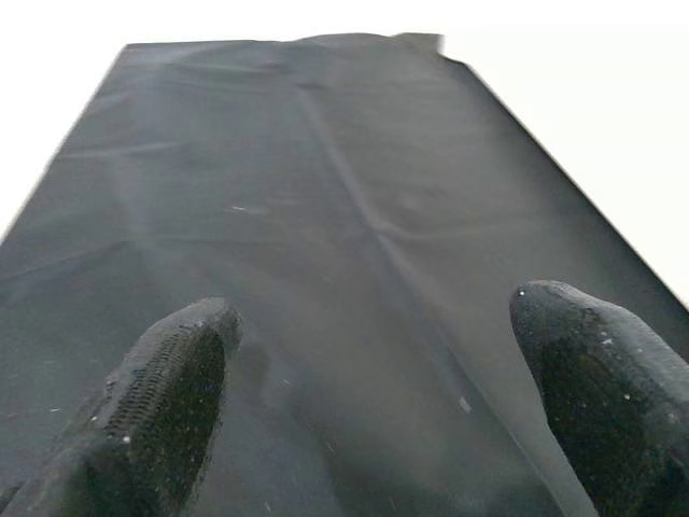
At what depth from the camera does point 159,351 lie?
7.2cm

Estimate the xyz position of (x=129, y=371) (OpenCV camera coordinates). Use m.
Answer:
(-0.034, 0.017, 0.068)

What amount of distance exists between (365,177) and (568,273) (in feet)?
0.45

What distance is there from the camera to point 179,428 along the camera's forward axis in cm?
6.9

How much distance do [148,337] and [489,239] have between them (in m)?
0.21

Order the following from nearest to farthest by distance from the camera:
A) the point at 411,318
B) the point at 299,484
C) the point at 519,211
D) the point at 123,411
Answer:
the point at 123,411 → the point at 299,484 → the point at 411,318 → the point at 519,211

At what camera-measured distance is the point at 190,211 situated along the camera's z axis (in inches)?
10.22

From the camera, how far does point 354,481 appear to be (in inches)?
6.13

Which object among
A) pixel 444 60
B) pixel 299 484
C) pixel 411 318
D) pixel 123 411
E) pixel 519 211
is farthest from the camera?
pixel 444 60

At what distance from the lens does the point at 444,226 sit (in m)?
0.26

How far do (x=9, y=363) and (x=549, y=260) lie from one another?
0.880 feet

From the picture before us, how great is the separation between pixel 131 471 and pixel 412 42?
49.5 cm

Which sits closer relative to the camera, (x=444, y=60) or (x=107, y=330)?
(x=107, y=330)

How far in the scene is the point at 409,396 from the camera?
181 millimetres

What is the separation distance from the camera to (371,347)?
197 millimetres

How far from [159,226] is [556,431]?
0.23m

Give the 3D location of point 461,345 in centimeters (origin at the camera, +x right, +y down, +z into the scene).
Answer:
(5.1, 3.7, 19.7)

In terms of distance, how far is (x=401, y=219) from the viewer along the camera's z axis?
0.26 metres

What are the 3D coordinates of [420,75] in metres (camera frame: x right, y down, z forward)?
(0.069, -0.177, 0.412)

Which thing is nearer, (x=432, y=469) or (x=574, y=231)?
(x=432, y=469)

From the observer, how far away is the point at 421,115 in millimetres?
357

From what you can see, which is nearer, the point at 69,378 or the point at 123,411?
the point at 123,411

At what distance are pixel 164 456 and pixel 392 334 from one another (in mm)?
144
